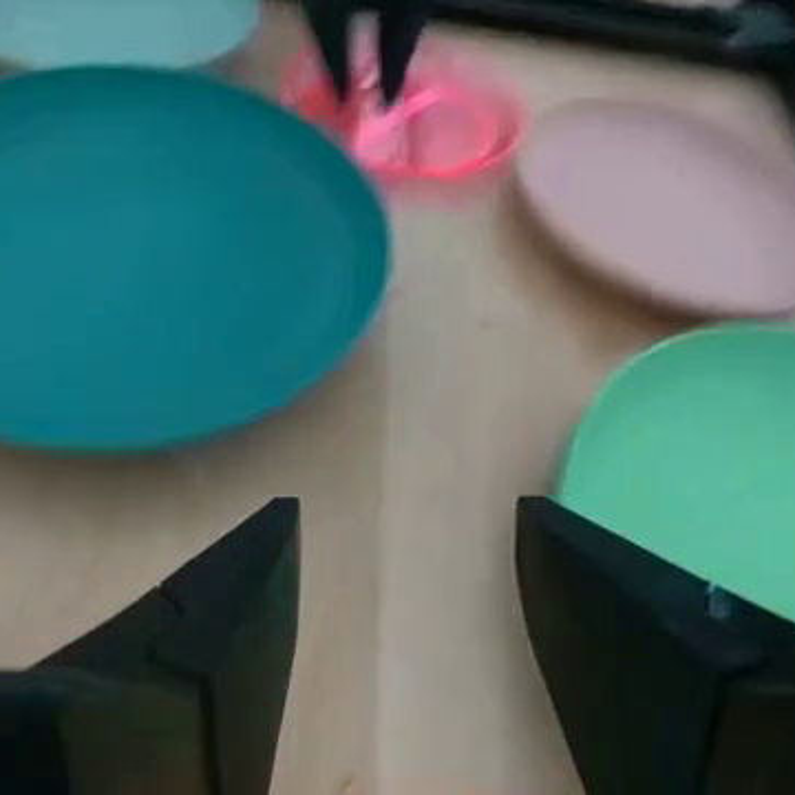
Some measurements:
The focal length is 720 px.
What's the vertical direction in the image for the gripper to retreat from the top pink plate at (670, 208)?
=> down
The top pink plate at (670, 208) is fixed in place; which horizontal direction should the large teal plate at (100, 235) be shifted to reach it?
=> right
Would advancing the gripper 200 millimeters along its pointing direction leave the fingertips short of the point level with the large teal plate at (100, 235)?
=> yes
